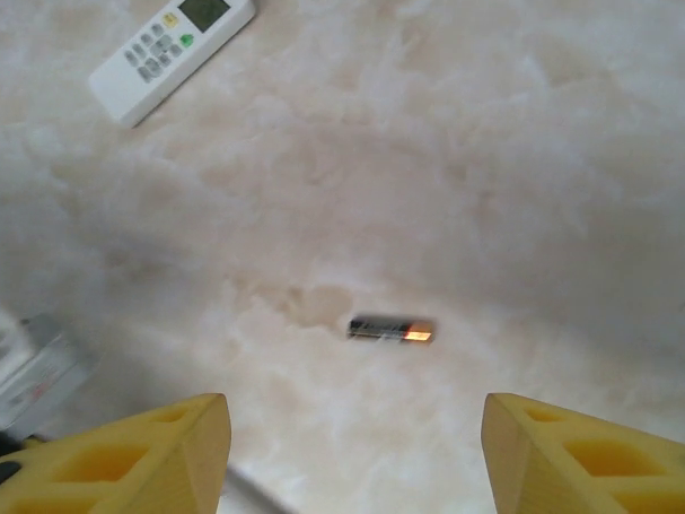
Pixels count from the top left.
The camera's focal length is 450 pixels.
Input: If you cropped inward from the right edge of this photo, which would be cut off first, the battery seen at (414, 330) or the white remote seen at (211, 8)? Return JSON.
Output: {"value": "the battery"}
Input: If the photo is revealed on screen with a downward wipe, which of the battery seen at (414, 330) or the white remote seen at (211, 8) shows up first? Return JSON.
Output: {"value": "the white remote"}
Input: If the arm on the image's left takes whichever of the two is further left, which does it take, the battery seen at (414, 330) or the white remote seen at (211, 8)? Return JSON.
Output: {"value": "the white remote"}
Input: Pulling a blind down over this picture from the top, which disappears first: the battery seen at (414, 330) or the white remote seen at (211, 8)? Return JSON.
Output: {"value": "the white remote"}
